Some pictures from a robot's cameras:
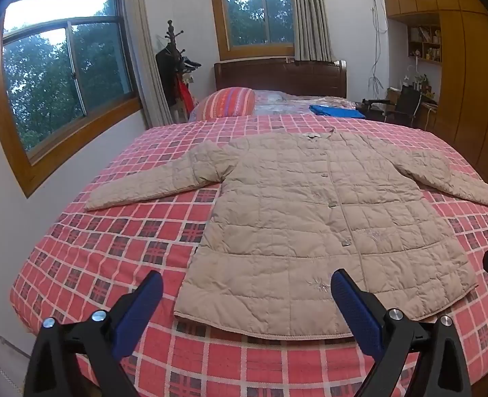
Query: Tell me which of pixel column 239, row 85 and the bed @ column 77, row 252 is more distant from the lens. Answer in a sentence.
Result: Pixel column 239, row 85 is deeper.
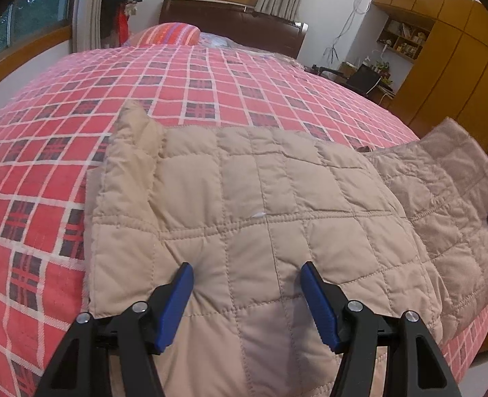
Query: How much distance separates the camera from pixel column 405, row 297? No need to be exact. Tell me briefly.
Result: Close to 0.1 m.
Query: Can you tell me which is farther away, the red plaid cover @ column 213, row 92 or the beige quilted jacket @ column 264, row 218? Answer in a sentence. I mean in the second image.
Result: The red plaid cover, it's more distant.
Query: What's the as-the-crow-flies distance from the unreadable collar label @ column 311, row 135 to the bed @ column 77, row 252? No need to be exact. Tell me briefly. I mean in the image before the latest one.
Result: roughly 0.7 m
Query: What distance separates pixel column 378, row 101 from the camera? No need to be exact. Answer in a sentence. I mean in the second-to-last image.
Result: That's 2.1 m.
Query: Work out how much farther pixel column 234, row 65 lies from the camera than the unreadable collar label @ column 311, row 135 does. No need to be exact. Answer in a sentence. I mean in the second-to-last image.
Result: It's 1.9 m deeper.
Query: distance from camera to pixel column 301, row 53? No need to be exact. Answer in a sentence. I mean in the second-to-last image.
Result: That's 2.2 m.
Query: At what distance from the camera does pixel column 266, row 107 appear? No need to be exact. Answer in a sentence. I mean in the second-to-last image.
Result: It's 2.1 m away.
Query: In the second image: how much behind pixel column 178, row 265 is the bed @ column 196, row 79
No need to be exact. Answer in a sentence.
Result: The bed @ column 196, row 79 sits 0.2 m further back.
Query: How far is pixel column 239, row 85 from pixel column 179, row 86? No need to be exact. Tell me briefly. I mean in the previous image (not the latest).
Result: Close to 0.9 m.
